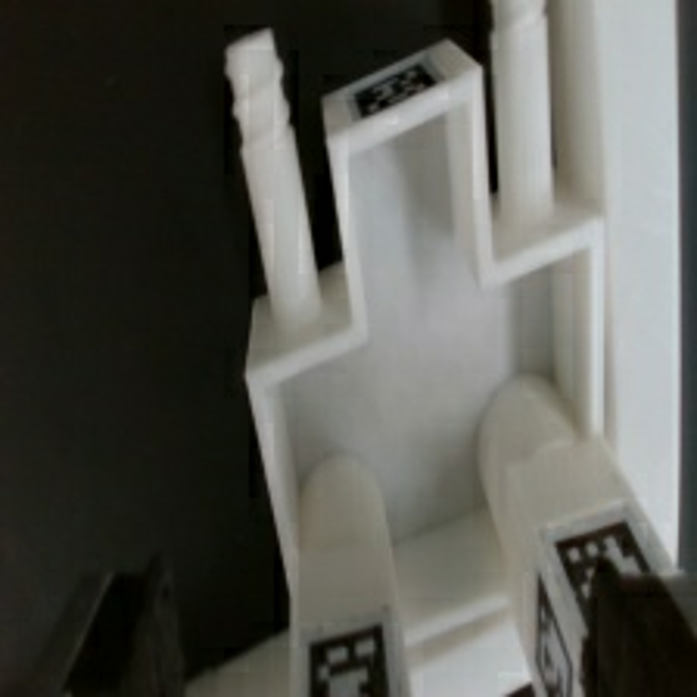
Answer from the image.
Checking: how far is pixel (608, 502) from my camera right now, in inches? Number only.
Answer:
5.5
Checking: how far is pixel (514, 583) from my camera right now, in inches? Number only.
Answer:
6.2
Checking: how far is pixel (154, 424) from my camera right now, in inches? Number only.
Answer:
6.7
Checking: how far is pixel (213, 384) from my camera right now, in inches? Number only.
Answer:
6.7
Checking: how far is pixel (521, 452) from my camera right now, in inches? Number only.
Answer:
6.2
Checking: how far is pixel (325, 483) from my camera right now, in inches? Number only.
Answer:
6.8
